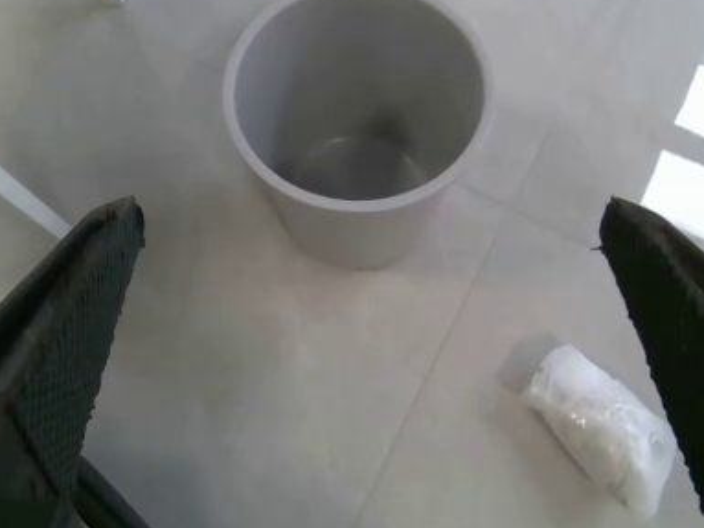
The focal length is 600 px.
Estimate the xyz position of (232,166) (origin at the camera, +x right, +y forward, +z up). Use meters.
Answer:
(-0.175, 0.858, 0.143)

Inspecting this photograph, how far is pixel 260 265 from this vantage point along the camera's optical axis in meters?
0.814

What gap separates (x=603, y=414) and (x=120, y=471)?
1.947 feet

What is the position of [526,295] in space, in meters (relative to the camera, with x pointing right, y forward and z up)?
(0.232, 0.801, -0.041)

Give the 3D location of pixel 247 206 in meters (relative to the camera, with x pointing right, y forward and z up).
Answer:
(-0.150, 0.840, 0.082)

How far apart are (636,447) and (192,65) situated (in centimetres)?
81.1

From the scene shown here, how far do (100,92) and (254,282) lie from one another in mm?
399

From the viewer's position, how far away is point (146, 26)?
933 millimetres

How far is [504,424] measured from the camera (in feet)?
2.475

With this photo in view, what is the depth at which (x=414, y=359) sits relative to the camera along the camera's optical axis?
77.7 centimetres

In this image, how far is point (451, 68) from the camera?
0.672 meters

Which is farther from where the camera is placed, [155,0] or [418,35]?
[155,0]

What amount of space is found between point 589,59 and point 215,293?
2.171ft

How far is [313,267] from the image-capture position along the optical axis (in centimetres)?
81.3

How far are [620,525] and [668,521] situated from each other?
5.7cm

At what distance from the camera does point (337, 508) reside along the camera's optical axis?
72.2 centimetres

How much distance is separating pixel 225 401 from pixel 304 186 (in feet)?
1.038

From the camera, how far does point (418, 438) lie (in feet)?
2.452

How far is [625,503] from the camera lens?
2.355ft
